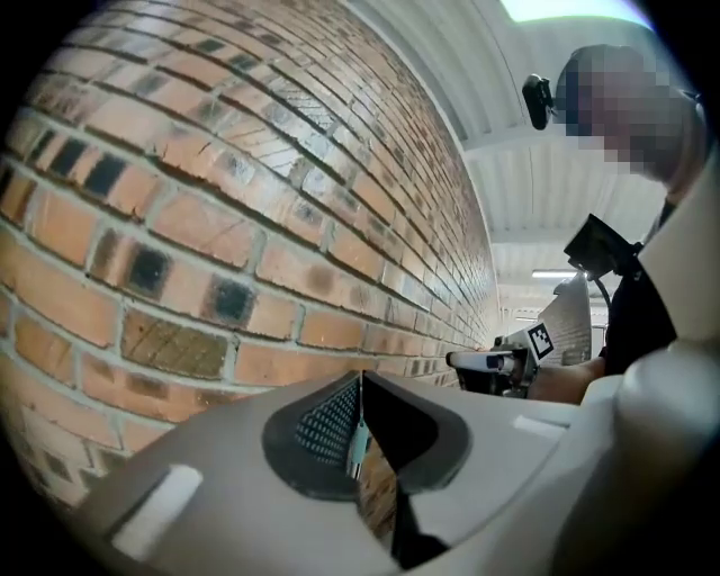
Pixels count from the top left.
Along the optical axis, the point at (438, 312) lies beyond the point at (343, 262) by 267 mm.
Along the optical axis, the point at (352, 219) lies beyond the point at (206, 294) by 129 mm.
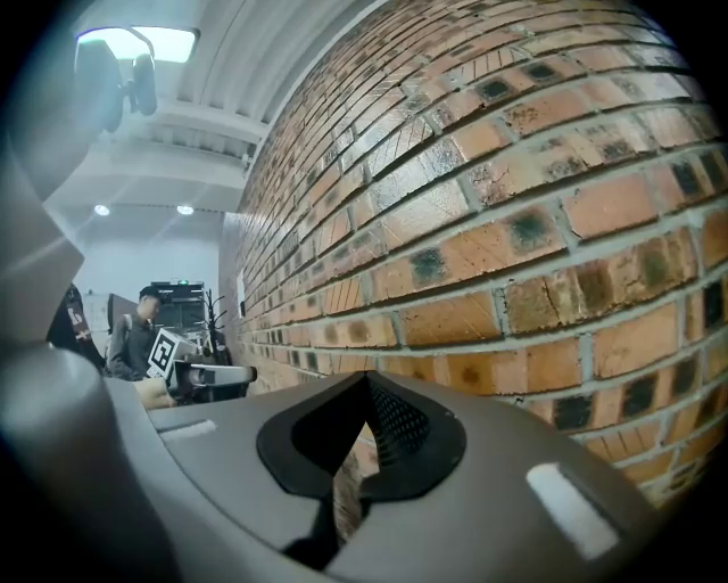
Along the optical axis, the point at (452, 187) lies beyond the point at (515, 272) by 36 mm.
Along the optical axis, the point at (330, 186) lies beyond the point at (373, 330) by 70 mm.
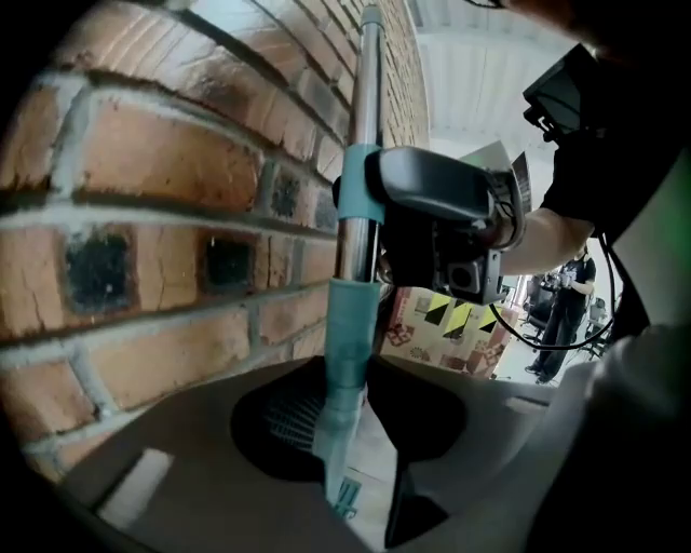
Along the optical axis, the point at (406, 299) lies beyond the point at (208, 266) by 392 mm.
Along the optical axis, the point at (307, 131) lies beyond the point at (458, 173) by 63 mm.
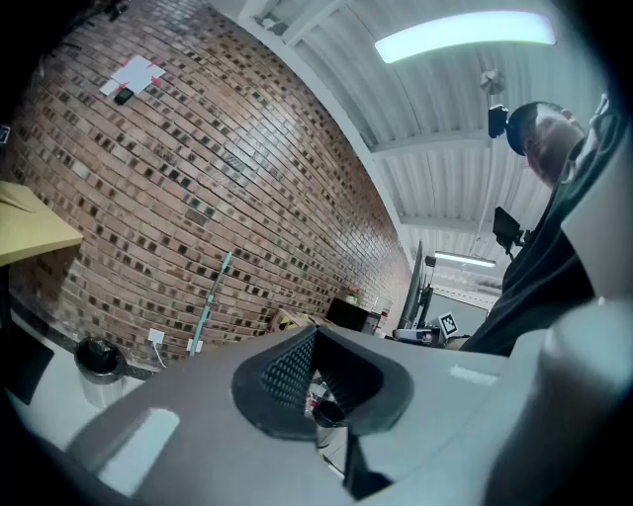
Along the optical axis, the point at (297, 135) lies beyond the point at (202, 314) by 273 mm.
